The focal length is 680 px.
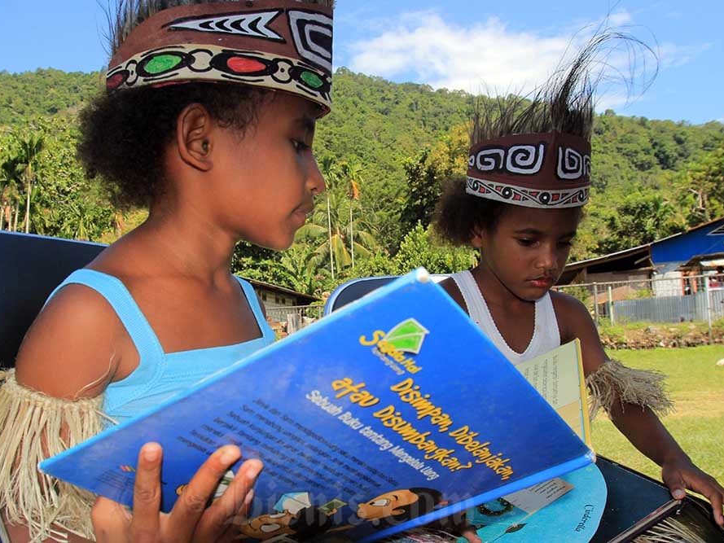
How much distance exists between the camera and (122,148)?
125 cm

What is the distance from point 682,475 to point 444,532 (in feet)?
2.01

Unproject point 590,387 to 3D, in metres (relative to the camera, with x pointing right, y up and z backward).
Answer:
(0.55, -0.28, -1.65)

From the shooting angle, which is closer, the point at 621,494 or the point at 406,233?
the point at 621,494

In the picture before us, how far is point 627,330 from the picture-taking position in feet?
48.0

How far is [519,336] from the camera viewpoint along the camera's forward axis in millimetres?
2004

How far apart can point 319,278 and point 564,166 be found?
28127 mm

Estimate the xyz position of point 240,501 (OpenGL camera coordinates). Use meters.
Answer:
(-0.14, -0.27, -0.80)

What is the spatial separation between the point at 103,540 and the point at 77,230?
24445 mm

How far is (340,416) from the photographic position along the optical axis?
0.71m

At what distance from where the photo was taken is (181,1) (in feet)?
3.70

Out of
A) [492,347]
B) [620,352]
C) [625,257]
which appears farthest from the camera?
[625,257]

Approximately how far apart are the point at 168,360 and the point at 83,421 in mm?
168

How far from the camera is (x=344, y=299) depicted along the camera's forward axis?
76.2 inches

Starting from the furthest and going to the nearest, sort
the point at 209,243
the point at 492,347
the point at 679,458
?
the point at 679,458 > the point at 209,243 > the point at 492,347

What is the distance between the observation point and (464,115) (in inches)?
88.8

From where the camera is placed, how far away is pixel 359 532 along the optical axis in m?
1.01

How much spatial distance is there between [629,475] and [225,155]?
102 centimetres

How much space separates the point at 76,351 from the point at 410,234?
2450 cm

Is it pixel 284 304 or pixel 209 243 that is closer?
pixel 209 243

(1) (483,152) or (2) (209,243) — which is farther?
(1) (483,152)

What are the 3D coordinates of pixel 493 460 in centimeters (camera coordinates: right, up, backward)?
(16, -23, -85)

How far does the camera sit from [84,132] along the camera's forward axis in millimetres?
1374
